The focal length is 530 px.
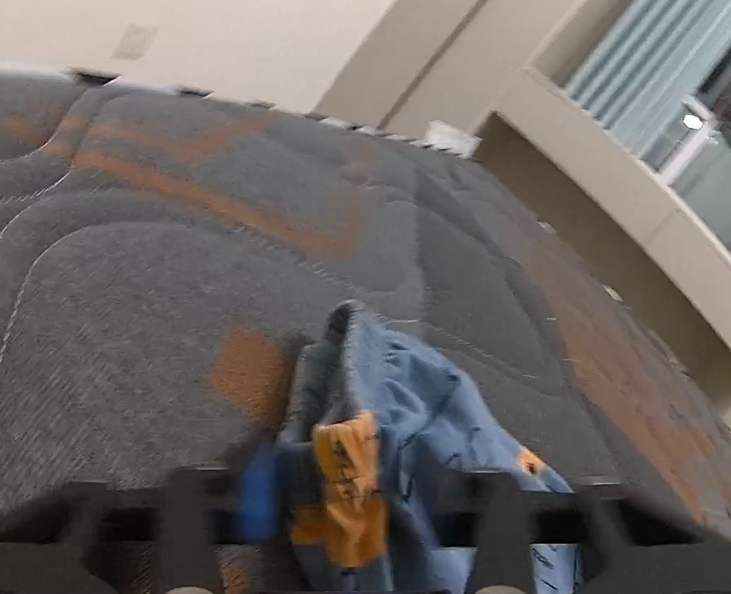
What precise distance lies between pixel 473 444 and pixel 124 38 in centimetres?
126.2

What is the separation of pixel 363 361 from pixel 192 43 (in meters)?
1.35

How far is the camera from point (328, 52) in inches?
67.95

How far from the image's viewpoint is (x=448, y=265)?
450 mm

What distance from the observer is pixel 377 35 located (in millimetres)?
1793

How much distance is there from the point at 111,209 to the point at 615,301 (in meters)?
1.14

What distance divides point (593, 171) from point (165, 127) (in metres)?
1.61

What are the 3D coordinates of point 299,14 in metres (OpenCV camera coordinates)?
(-0.194, -0.866, 1.467)

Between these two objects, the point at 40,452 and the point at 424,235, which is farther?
the point at 424,235

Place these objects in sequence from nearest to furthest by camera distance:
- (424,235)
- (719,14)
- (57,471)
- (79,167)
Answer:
(57,471)
(79,167)
(424,235)
(719,14)

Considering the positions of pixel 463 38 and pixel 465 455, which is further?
pixel 463 38

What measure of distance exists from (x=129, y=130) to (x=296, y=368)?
0.18 meters

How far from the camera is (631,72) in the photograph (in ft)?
6.10

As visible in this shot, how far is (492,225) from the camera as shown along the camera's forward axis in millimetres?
744

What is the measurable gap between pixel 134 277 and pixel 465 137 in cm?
116.9

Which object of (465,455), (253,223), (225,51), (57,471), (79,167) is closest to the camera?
(57,471)

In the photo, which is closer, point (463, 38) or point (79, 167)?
point (79, 167)

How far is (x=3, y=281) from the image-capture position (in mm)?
146

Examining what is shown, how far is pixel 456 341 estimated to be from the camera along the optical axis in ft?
1.13

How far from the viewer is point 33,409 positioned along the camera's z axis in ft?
0.40

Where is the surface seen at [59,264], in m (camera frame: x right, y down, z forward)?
(-0.108, -0.013, 0.168)

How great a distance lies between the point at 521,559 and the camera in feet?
0.23

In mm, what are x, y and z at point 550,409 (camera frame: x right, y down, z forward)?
(135, 81, 368)
